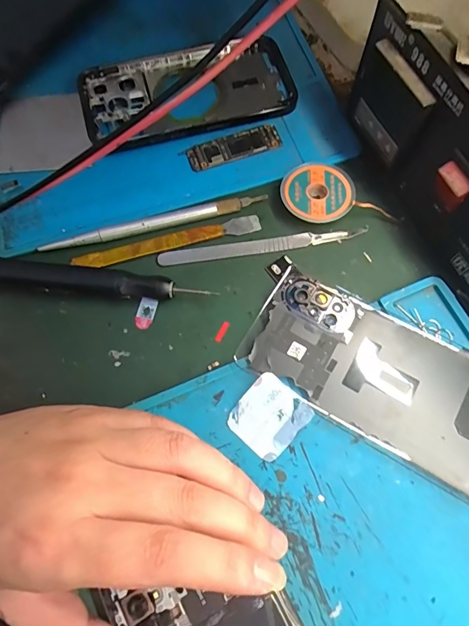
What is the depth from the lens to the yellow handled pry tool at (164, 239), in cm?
24.2
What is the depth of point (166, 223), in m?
0.237
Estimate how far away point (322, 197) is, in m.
0.240
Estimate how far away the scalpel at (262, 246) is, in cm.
24.2
